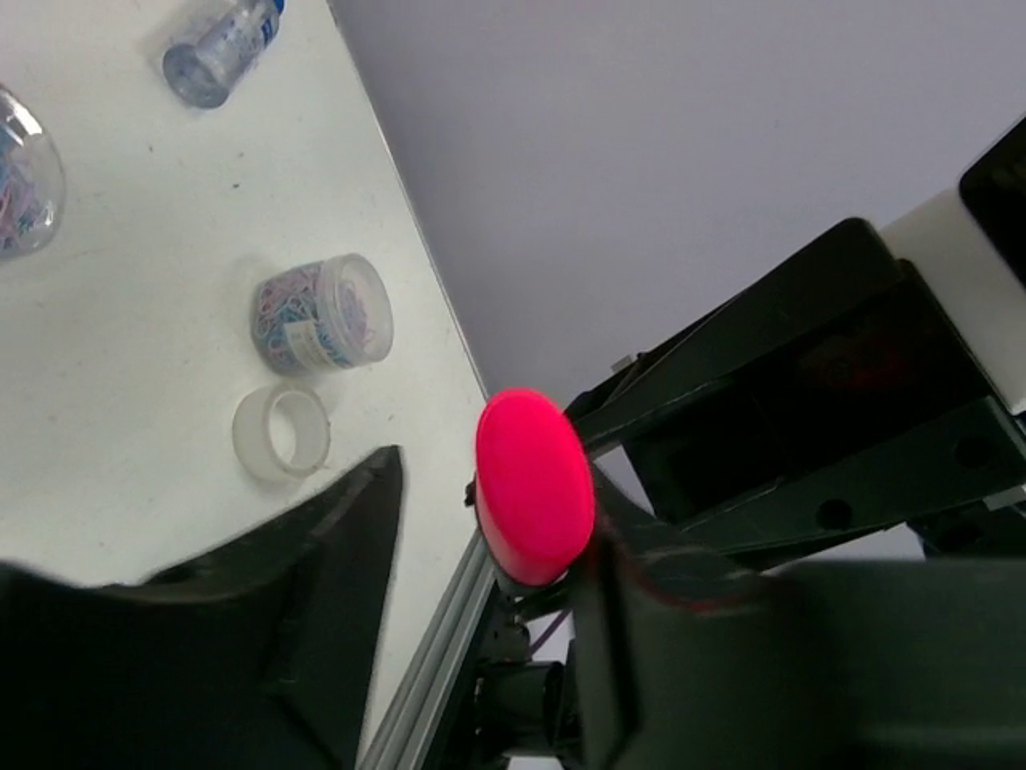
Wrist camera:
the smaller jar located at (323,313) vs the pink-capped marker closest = The pink-capped marker.
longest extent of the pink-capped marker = 3.1 centimeters.
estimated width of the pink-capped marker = 1.7 centimeters.
